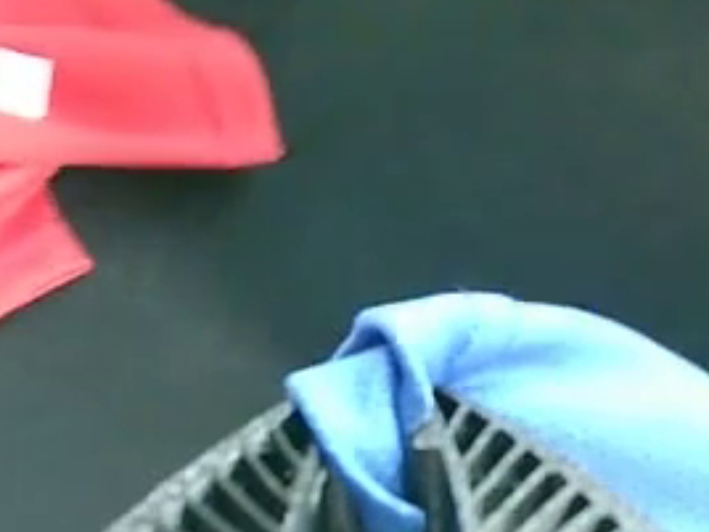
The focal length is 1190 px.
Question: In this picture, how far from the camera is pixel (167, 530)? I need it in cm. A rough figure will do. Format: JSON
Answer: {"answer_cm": 10}

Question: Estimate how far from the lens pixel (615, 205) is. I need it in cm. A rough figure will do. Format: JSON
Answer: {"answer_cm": 44}

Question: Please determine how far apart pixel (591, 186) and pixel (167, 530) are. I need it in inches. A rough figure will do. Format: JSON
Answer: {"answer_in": 14}

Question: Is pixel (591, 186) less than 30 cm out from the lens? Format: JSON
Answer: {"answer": false}

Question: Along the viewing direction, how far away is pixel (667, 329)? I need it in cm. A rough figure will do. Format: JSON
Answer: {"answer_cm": 41}

